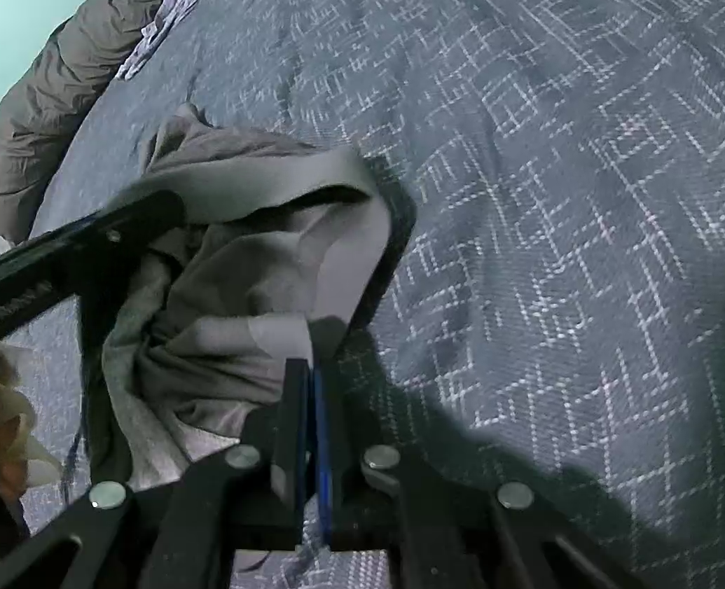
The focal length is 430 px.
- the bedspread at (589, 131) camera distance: 10.2 cm
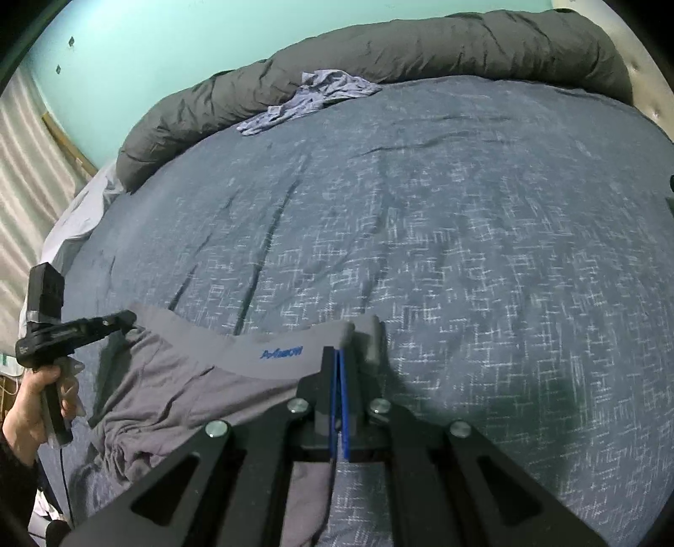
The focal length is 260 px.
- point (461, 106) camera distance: 31.8 cm
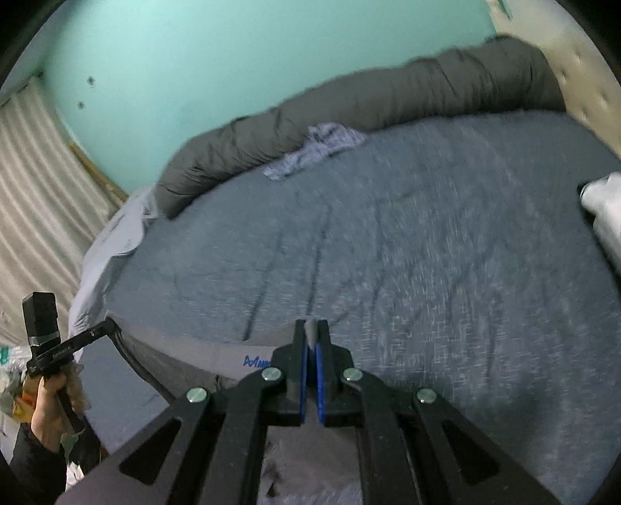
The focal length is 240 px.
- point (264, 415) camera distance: 6.6 cm
